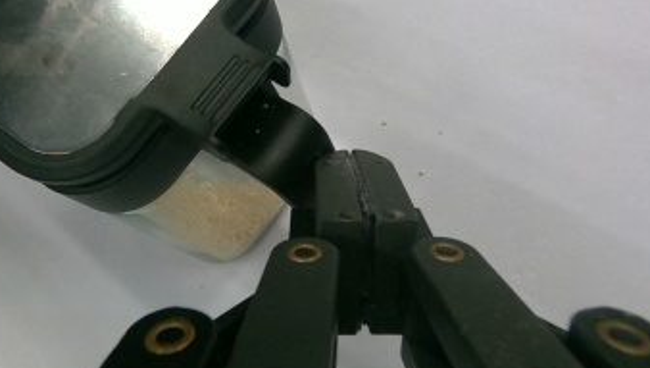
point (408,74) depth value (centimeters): 17.9
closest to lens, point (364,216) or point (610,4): point (364,216)
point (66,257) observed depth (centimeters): 17.8
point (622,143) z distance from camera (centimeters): 15.0
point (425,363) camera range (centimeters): 6.8
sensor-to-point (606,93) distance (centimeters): 15.8
